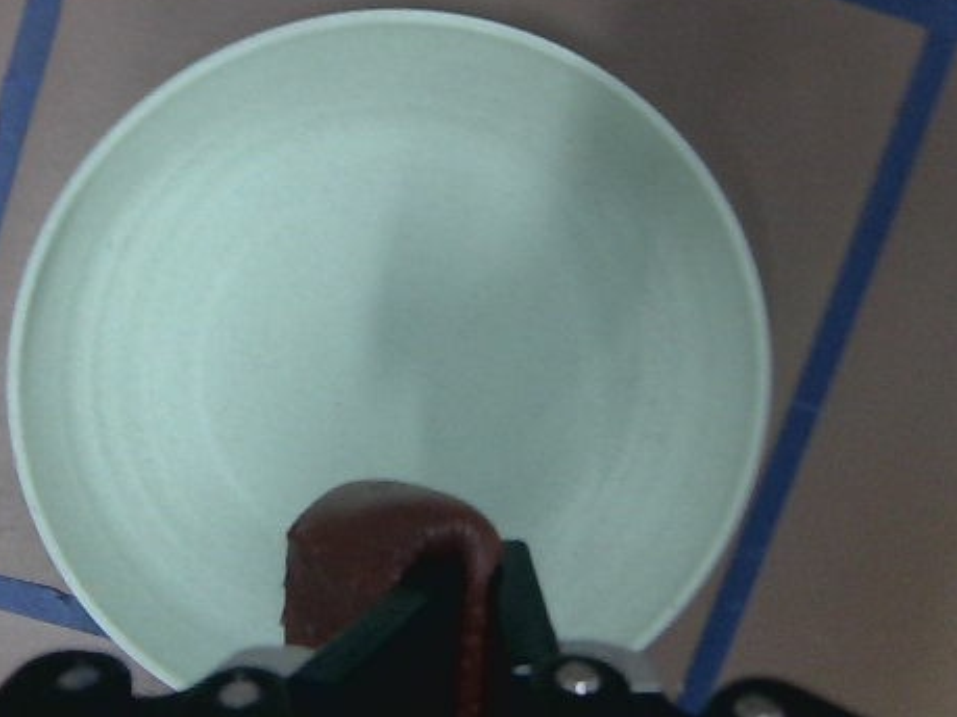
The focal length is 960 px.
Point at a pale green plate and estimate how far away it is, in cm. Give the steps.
Pixel: (399, 242)
Edges: (8, 371), (762, 306)
Apparent span = sqrt((762 - 8)^2 + (371 - 306)^2) = 757 px
Real span ≈ 19.8 cm
Distance = focal length * real span / apparent span = 960 * 19.8 / 757 = 25.1 cm
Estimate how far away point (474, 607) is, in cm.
14.1
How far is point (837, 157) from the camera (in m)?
0.28
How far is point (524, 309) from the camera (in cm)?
27.6
